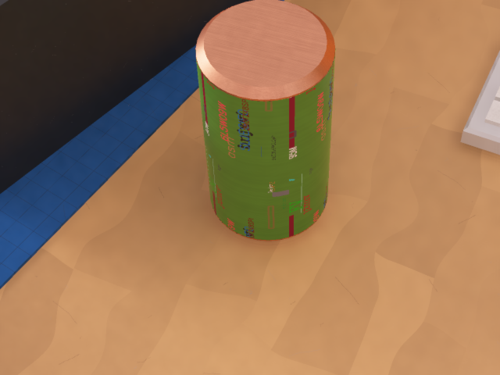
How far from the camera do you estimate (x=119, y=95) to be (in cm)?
61.9

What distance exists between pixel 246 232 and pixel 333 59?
119 millimetres

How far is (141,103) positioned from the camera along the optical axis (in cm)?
62.2

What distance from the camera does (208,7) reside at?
63.9 centimetres

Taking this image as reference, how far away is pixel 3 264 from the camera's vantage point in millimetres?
555

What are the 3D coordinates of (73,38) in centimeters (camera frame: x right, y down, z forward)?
(-9.6, -8.1, 55.8)

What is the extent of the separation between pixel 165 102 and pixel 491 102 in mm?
194

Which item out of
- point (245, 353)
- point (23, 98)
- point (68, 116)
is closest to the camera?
point (245, 353)

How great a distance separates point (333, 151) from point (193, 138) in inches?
3.26

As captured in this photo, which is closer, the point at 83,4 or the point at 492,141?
the point at 83,4

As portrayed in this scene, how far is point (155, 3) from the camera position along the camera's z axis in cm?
59.6

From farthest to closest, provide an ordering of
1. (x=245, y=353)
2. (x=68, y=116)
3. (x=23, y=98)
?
(x=68, y=116)
(x=23, y=98)
(x=245, y=353)

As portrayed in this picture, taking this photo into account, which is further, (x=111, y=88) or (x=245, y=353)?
(x=111, y=88)

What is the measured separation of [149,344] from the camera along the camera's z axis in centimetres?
52.5

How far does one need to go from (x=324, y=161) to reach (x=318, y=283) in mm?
66

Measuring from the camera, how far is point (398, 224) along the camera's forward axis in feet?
1.856

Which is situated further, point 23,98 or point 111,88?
point 111,88

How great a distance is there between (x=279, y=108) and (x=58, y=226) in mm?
164

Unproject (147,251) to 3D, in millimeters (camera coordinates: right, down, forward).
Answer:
(-56, 35, 560)

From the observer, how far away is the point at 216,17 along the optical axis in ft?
1.619

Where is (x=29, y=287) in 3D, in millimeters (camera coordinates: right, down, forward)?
(-118, 53, 548)

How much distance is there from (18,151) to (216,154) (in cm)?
12.7

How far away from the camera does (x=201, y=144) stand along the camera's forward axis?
604mm
